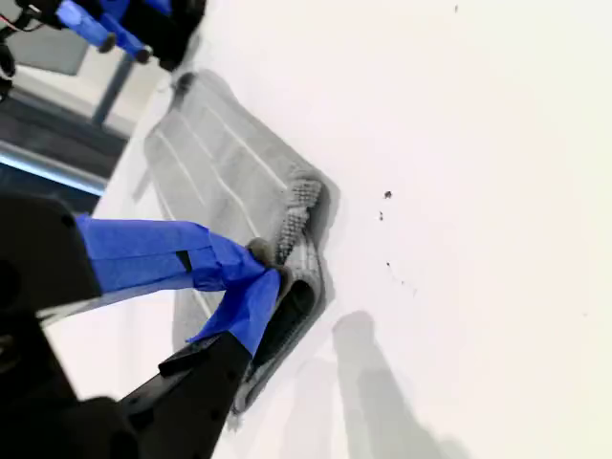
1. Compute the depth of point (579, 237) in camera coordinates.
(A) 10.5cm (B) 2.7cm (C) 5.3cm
A
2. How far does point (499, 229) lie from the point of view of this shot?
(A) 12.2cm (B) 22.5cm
A
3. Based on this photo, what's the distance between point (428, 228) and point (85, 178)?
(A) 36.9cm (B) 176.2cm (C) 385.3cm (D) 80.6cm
B
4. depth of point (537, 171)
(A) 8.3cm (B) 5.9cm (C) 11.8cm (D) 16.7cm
C
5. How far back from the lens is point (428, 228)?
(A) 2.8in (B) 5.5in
B
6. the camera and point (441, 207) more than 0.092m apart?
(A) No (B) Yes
B
